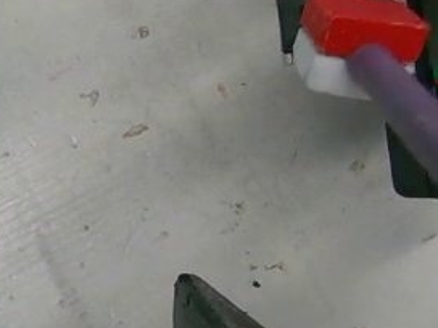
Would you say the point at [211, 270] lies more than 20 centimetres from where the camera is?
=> yes
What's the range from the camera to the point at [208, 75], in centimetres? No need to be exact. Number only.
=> 31
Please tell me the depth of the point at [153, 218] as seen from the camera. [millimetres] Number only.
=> 293
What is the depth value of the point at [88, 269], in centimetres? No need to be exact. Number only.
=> 28
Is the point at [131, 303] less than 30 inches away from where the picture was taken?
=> yes
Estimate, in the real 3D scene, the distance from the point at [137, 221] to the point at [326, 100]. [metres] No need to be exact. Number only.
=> 0.10
